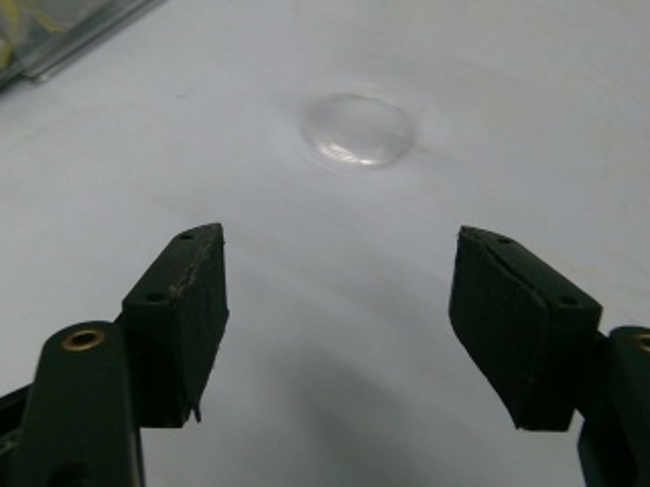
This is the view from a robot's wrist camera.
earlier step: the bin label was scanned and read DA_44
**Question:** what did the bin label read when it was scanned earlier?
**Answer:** the bin label read DA_44.

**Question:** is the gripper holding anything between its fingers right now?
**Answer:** no, it's empty

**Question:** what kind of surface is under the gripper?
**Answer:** a plain white surface

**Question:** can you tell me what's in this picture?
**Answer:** two black gripper fingers are open over a white surface with a small clear round object on it, and part of a clear plastic-looking container shows in the top left corner.

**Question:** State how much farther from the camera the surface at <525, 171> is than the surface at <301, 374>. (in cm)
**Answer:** 5.2 cm

